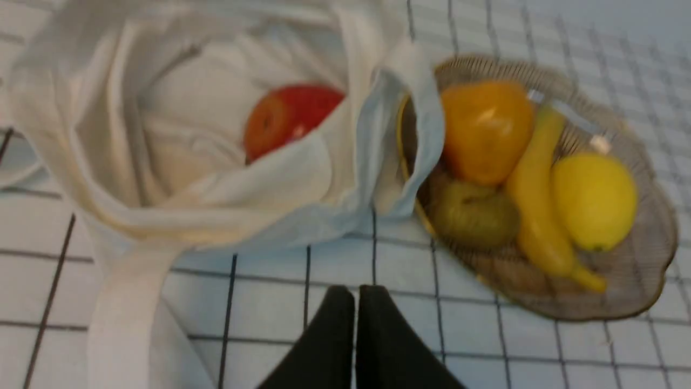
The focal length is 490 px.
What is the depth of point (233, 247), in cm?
23.1
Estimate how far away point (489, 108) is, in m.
0.35
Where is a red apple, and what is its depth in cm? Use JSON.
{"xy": [291, 111], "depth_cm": 28.8}
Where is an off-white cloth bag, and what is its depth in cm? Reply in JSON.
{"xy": [142, 76], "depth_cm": 31.1}
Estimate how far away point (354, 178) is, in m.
0.25
